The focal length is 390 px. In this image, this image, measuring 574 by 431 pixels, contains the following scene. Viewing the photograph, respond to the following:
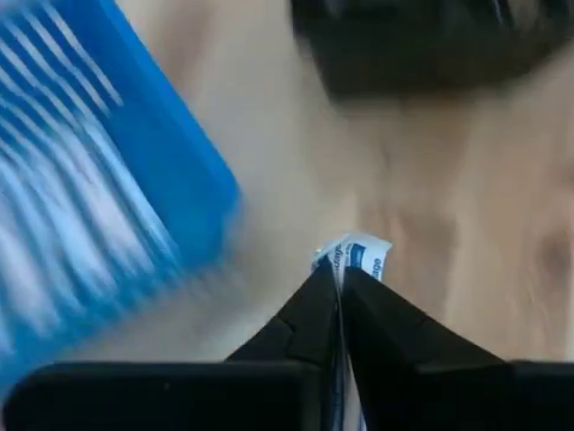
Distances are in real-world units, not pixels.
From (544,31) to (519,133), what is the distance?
0.054 m

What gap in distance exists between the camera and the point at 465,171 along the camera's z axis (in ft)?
0.519

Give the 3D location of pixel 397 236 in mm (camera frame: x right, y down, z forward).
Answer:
(44, 8, 152)

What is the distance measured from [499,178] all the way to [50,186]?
7.43 inches

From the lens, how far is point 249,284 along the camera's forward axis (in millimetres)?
152

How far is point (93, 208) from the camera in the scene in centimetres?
16.4

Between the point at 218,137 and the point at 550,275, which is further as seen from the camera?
the point at 218,137

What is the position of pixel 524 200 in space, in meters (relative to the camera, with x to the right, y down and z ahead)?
(0.096, -0.006, 0.151)

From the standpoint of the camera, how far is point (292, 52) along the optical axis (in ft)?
0.619

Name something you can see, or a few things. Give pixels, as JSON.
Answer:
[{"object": "white packet", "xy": [353, 254]}]

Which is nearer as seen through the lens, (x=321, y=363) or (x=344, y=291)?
(x=321, y=363)

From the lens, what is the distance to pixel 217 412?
0.118 feet

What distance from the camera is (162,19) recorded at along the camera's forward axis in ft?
0.671

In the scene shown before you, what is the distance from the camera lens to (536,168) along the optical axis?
15.5 cm

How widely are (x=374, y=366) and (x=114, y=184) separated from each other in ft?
0.442

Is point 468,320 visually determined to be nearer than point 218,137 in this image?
Yes

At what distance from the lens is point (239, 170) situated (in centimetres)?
16.9

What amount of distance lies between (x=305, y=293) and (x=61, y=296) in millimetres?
116
